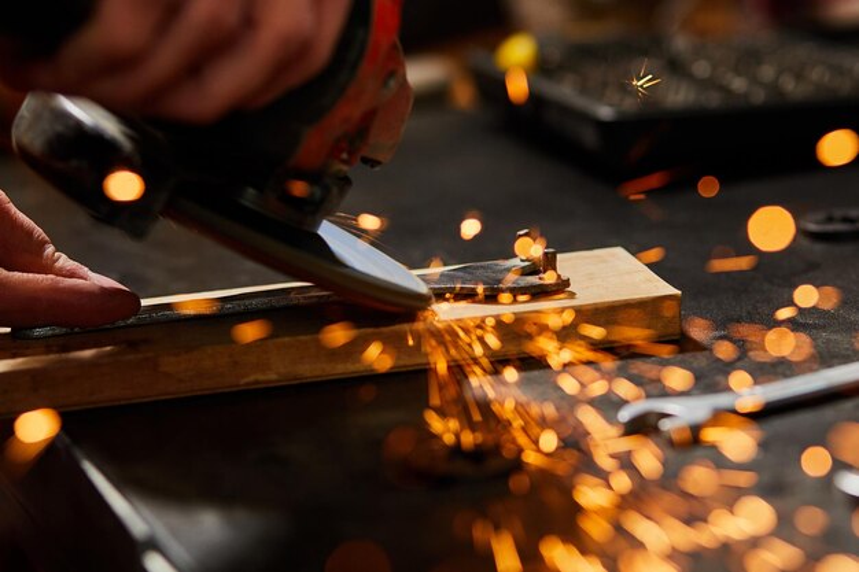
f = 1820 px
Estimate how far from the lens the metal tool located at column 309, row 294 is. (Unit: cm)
82 centimetres

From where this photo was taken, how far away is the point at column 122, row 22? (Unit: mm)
671 millimetres

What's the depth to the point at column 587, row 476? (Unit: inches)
27 inches

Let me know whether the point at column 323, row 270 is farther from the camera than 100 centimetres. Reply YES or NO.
NO

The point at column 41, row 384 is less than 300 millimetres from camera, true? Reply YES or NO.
NO

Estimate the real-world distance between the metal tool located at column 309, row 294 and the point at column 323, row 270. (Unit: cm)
7 centimetres

